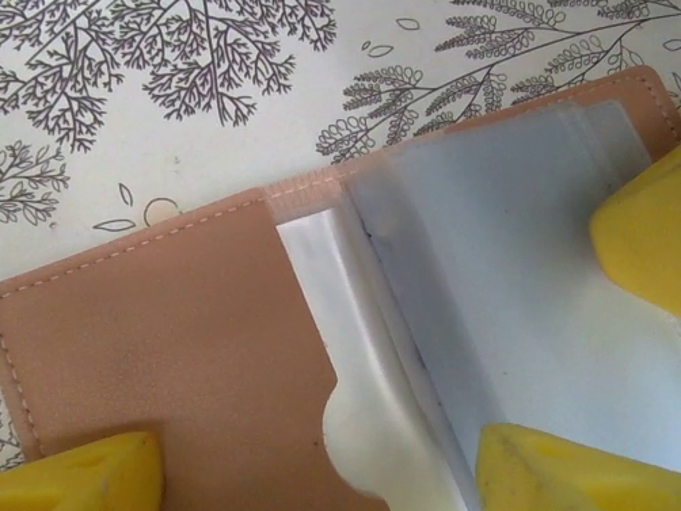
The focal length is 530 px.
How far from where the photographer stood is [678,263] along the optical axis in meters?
0.09

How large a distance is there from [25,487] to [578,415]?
105mm

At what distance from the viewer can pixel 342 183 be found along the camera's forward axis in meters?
0.12

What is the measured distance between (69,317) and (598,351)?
11.1cm

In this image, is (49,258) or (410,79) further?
(410,79)

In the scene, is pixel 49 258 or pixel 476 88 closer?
pixel 49 258

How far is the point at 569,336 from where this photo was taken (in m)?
0.12

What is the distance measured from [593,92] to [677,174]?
0.06m

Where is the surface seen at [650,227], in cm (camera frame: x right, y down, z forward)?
(5.4, -0.5, 9.5)

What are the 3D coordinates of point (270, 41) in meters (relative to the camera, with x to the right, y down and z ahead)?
(-0.016, -0.048, 0.118)

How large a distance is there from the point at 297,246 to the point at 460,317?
3.8cm

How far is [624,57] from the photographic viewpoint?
0.14 m

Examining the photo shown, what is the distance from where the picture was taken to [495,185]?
122 millimetres

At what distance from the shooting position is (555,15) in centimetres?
13.4

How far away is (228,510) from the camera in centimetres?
9.8

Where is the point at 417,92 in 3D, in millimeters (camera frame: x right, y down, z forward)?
(17, -37, 122)

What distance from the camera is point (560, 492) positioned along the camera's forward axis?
0.07m

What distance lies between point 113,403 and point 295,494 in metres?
0.04

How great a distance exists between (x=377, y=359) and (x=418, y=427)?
0.02 meters

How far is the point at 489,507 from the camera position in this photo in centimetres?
9.1
